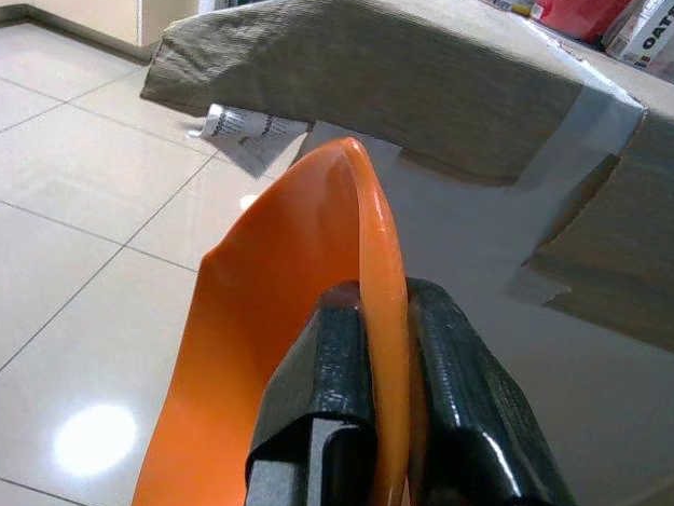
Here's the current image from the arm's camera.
Work out how far the spot at (x=70, y=281) is from the camera's viewpoint. Approx. 97.1 cm
Between the spot at (x=234, y=286) and the spot at (x=257, y=158), what's closest to the camera? The spot at (x=234, y=286)
Depth of the spot at (x=200, y=299) from the viewer? Approx. 23.4 cm
Give the depth of the spot at (x=624, y=347) relative to the camera. Approx. 44.8 cm
So is the spot at (x=401, y=400) further from the camera than 3.6 cm, would you say? Yes
From the camera, how far is the spot at (x=303, y=136)? Approx. 34.5 cm
How far is the spot at (x=70, y=281) located from the spot at (x=401, y=400)? Approx. 108.8 cm
